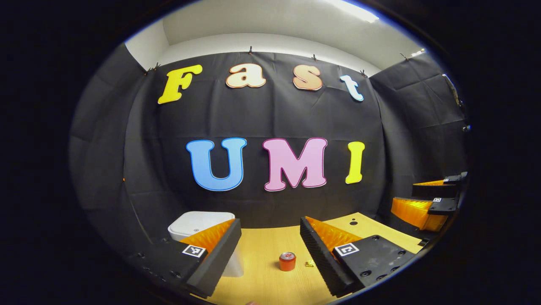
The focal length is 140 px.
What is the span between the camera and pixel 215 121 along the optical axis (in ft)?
2.17

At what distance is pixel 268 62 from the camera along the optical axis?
27.39 inches

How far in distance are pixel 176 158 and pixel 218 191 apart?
327 millimetres

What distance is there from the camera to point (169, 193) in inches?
25.98

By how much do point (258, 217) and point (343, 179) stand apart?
0.58 m

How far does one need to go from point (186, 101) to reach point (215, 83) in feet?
0.69

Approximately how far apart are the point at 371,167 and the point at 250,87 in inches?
38.82

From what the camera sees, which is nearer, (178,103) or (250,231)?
(178,103)

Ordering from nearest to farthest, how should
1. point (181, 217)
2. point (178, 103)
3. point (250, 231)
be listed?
point (181, 217) → point (178, 103) → point (250, 231)

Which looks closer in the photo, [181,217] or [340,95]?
[181,217]

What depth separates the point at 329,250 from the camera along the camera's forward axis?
0.223 ft

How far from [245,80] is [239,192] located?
0.73m

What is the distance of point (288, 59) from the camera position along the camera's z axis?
2.324ft

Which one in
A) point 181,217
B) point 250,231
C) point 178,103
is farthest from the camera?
point 250,231

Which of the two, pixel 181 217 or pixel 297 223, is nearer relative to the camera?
pixel 181 217

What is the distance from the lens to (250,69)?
2.218 feet

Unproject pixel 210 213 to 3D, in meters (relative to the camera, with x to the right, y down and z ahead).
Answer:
(-0.244, 0.265, 0.465)

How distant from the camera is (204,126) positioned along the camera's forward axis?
0.65 metres

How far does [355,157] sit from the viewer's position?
73.7 cm

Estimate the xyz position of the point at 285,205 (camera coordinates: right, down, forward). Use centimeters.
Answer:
(8.9, 32.9, 74.0)

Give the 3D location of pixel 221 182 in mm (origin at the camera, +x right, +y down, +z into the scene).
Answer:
(-262, 160, 683)

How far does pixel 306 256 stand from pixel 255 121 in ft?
2.68

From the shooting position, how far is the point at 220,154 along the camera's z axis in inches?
26.63
